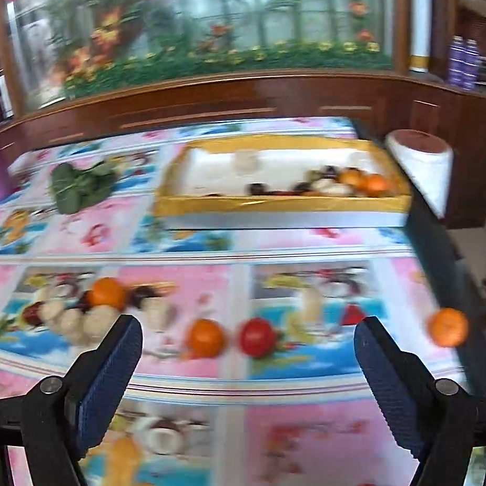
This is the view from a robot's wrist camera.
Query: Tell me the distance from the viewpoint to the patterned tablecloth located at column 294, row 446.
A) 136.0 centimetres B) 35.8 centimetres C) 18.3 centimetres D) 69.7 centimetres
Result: C
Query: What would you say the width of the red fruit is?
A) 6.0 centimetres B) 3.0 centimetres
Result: B
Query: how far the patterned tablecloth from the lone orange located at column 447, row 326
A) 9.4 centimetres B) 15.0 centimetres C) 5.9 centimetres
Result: B
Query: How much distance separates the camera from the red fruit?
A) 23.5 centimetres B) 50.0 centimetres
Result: A
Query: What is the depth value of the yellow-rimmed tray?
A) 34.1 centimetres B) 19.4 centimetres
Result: A
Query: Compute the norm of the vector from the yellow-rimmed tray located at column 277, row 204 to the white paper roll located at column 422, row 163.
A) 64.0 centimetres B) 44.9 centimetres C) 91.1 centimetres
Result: C
